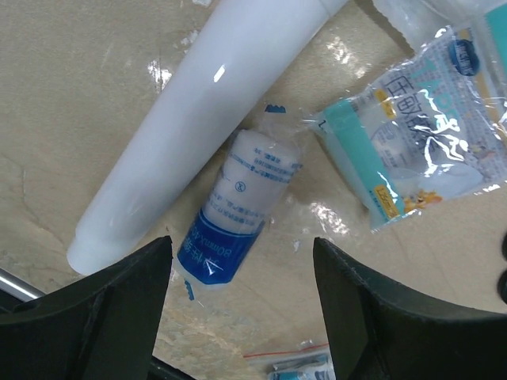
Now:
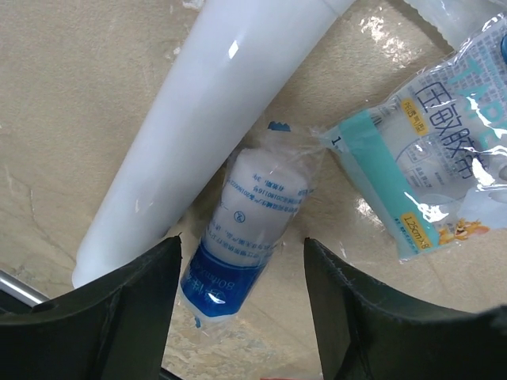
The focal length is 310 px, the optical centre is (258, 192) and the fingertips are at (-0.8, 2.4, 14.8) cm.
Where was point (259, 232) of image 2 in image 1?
[257, 200]
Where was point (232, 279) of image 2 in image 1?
[230, 246]
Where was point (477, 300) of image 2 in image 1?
[433, 267]
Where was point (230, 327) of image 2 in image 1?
[217, 305]
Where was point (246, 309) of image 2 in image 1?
[234, 286]
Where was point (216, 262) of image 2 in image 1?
[216, 230]
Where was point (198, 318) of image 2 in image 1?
[191, 291]
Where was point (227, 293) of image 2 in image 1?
[224, 260]
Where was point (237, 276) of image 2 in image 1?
[234, 243]
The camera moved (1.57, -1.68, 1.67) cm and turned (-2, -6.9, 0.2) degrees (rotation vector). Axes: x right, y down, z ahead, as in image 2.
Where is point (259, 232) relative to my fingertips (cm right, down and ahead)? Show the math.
Same point in image 1: (257, 200)
Lens distortion: small
With the camera's turn undone = (257, 200) rotated by (2, 6.9, -0.2) degrees = (295, 189)
Parallax in y = 189 − 232 = -43 px
Pixels from centre = 189 − 192 = -3 px
Depth = (focal length × move down − pixels from centre × move ahead) ÷ parallax = (310 × (-1.68) − (-3) × 1.67) ÷ (-43) = (-520.8 − (-5.01)) ÷ (-43) = -515.79 ÷ (-43) = 12.0 cm
Right of the camera = (x − centre x) × depth ÷ focal length = (259 − 258) × 12.0 ÷ 310 = 0.0 cm
Down from the camera = (y − centre y) × depth ÷ focal length = (232 − 192) × 12.0 ÷ 310 = 1.5 cm
Offset = (right, down, depth) − fingertips = (0.0, 1.5, 12.0) − (-0.8, 2.4, 14.8) = (0.8, -0.9, -2.8) cm
Would closing now pinch that exact spot? no
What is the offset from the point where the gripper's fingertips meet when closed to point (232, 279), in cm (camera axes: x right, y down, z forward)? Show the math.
Same point in image 1: (230, 246)
Lens distortion: small
With the camera's turn undone = (230, 246) rotated by (2, 6.9, -0.2) degrees = (268, 235)
Parallax in y = 235 − 279 = -44 px
Pixels from centre = 235 − 192 = 43 px
Depth = (focal length × move down − pixels from centre × move ahead) ÷ parallax = (310 × (-1.68) − 43 × 1.67) ÷ (-44) = (-520.8 − 71.81) ÷ (-44) = -592.61 ÷ (-44) = 13.5 cm
Right of the camera = (x − centre x) × depth ÷ focal length = (232 − 258) × 13.5 ÷ 310 = -1.1 cm
Down from the camera = (y − centre y) × depth ÷ focal length = (279 − 192) × 13.5 ÷ 310 = 3.8 cm
Offset = (right, down, depth) − fingertips = (-1.1, 3.8, 13.5) − (-0.8, 2.4, 14.8) = (-0.3, 1.4, -1.3) cm
Would closing now pinch that exact spot? yes
